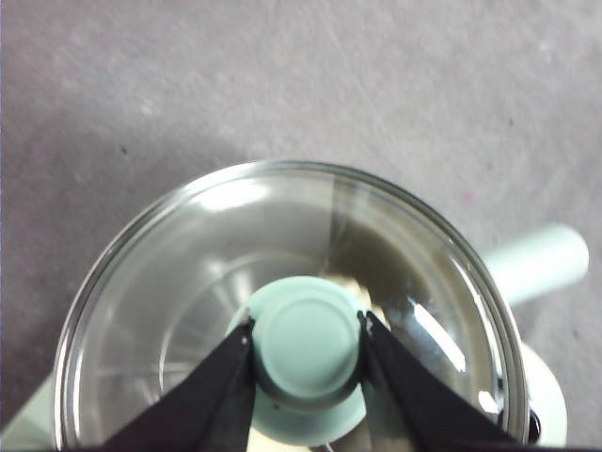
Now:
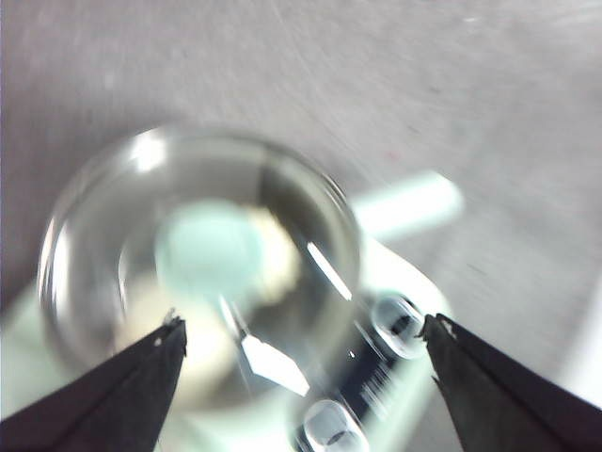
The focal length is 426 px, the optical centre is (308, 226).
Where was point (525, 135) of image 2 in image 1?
out of view
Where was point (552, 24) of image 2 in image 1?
out of view
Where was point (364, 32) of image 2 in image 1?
[429, 57]
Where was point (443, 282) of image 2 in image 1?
[535, 350]
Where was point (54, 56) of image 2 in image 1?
[86, 79]
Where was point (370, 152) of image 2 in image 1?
[440, 191]
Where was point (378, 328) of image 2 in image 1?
hidden
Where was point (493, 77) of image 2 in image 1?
[575, 108]
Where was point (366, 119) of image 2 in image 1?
[435, 153]
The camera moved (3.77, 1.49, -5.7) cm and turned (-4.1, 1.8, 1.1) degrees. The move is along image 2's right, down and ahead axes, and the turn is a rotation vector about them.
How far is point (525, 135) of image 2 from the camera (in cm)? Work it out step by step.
In image 1: out of view, so can't triangulate
Depth ≈ 44.6 cm
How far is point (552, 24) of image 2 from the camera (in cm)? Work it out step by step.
In image 1: out of view, so can't triangulate
Depth ≈ 49.0 cm
